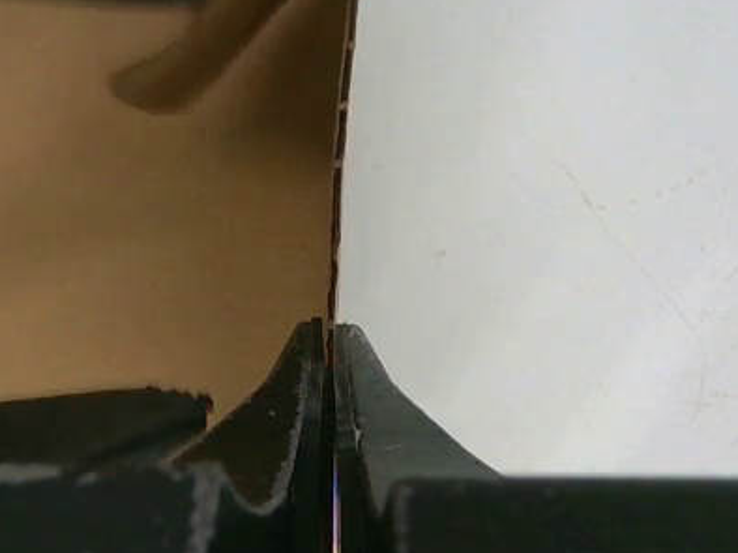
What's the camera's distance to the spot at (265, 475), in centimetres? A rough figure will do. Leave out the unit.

7

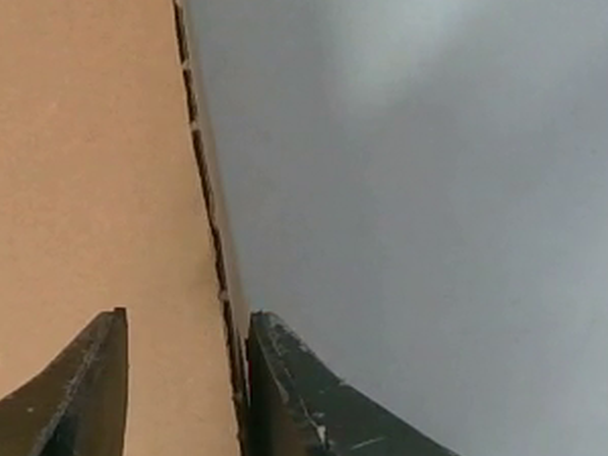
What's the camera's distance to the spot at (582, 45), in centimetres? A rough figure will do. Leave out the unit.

16

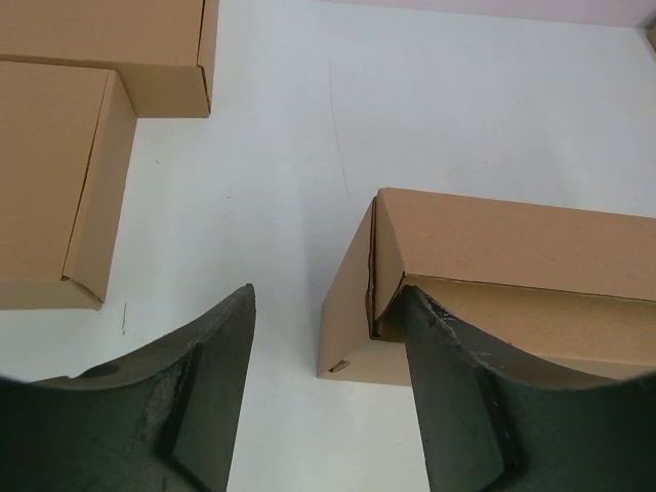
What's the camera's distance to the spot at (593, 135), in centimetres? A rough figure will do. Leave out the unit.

47

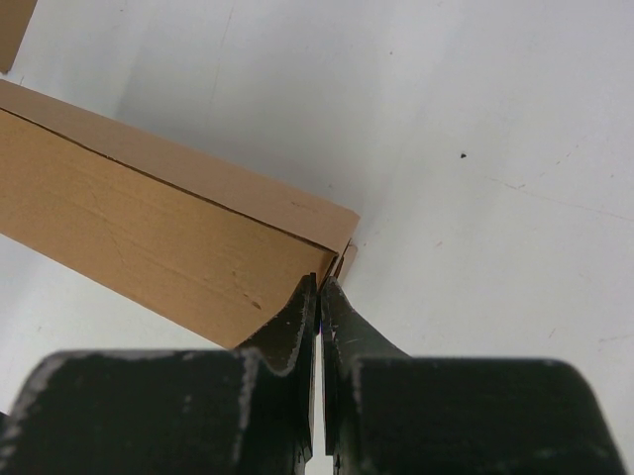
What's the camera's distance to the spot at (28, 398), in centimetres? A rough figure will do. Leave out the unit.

3

